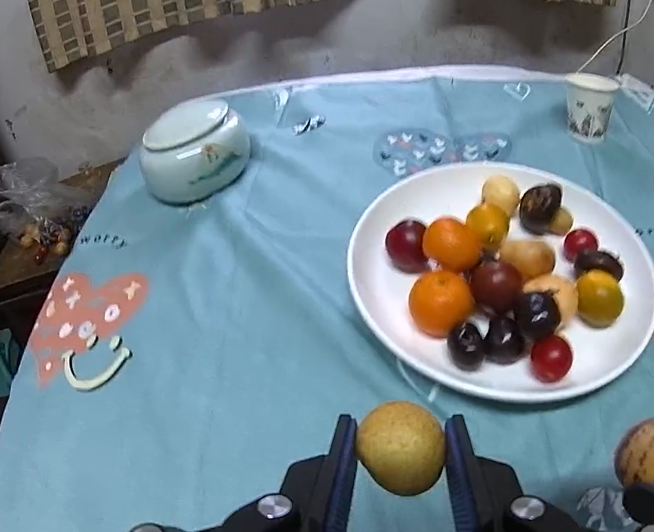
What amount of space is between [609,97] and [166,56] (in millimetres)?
1095

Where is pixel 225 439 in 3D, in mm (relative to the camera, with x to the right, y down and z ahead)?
(-74, 117, 275)

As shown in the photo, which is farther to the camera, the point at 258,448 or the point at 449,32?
the point at 449,32

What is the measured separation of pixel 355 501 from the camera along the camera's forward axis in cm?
23.2

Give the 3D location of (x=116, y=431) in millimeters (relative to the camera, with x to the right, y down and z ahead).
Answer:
(-171, 121, 289)

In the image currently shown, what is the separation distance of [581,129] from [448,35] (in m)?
0.699

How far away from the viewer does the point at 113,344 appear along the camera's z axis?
0.348 m

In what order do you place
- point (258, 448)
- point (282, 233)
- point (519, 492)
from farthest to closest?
point (282, 233) → point (258, 448) → point (519, 492)

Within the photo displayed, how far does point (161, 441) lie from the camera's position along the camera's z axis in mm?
279

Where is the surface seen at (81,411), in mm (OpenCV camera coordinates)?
(-213, 112, 304)

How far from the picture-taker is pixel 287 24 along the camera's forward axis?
1.007 m

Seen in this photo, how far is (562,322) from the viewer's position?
0.888ft

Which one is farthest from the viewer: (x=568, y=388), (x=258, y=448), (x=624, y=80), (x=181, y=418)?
(x=624, y=80)

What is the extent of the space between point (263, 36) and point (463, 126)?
2.506 ft

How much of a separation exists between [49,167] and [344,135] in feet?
2.711

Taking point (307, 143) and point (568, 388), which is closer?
point (568, 388)

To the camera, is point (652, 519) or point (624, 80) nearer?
point (652, 519)

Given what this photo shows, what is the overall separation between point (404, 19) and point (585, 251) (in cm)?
94.0

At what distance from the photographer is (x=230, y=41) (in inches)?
40.83

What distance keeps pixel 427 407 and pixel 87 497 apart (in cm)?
26.6

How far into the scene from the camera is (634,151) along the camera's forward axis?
443mm

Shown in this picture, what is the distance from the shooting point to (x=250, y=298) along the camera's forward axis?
360 millimetres

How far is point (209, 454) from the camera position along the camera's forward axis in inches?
10.56
